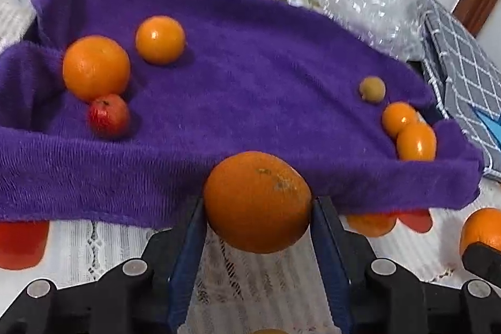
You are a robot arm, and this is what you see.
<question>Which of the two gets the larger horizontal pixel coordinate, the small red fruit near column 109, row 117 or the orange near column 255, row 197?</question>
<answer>the orange</answer>
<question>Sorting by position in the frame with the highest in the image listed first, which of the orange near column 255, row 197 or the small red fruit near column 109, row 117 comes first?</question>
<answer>the small red fruit</answer>
